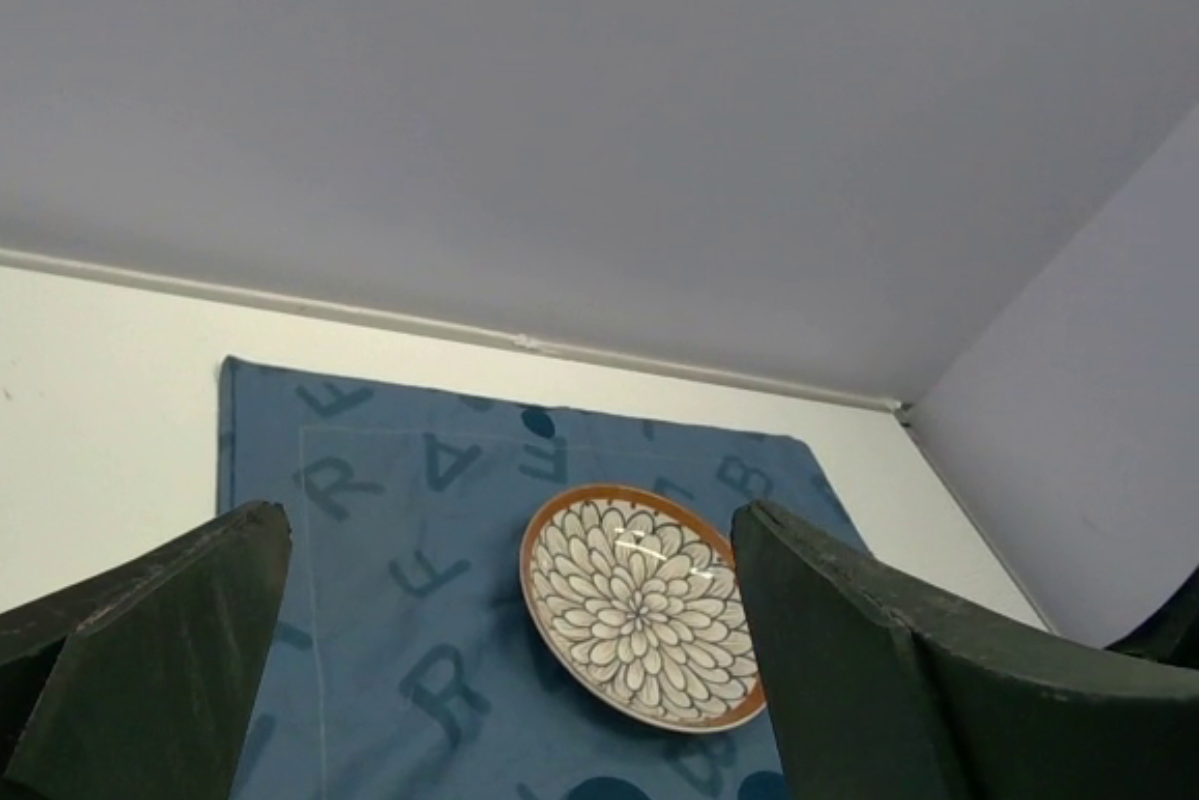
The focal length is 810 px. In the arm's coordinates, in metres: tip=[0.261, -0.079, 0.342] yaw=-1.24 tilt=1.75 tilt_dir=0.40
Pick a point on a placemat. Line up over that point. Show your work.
Placemat: pixel (433, 767)
Going straight down, the gripper lands: below the image
Offset right in the image ≈ 0.072 m
Offset up in the image ≈ 0.121 m
Image right, in the arm's axes = (cos(yaw), sin(yaw)) = (cos(-1.24), sin(-1.24)) = (0.325, -0.946)
Image up, in the arm's axes = (-sin(yaw), cos(yaw)) = (0.946, 0.325)
Move = offset right · image right + offset up · image up = 0.072 · (0.325, -0.946) + 0.121 · (0.946, 0.325) = (0.138, -0.029) m
Goal = tip + move = (0.261, -0.079) + (0.138, -0.029) = (0.399, -0.108) m
Distance to move = √(0.138² + (-0.029)²) = 0.141 m
Lined up before the move (within 0.02 m)? 0.141 ≥ 0.02, so no
